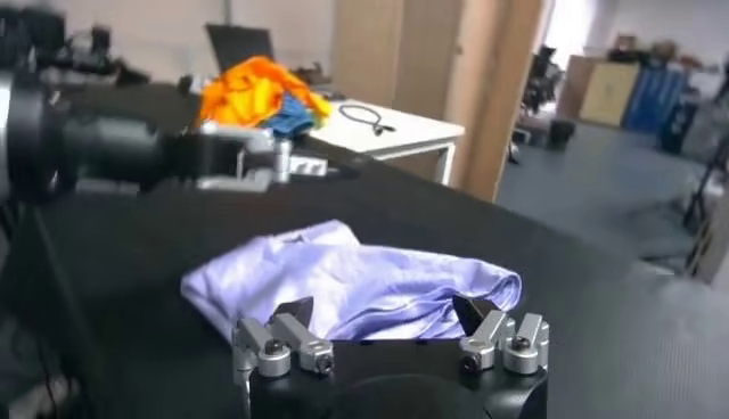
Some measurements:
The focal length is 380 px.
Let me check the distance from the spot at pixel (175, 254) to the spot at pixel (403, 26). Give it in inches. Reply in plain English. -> The segment joining the spot at pixel (175, 254) and the spot at pixel (403, 26) has a length of 85.9 in.
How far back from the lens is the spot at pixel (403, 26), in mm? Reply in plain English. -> Looking through the camera, the spot at pixel (403, 26) is about 2219 mm away.
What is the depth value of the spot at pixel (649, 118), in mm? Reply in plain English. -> Along the camera's viewing axis, the spot at pixel (649, 118) is 6092 mm out.
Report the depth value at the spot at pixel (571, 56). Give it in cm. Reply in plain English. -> The camera sees the spot at pixel (571, 56) at a depth of 639.7 cm.
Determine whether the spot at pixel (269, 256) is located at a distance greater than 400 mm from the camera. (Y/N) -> N
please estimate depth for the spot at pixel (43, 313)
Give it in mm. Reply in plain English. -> Seen from the camera, the spot at pixel (43, 313) lies at a depth of 393 mm.
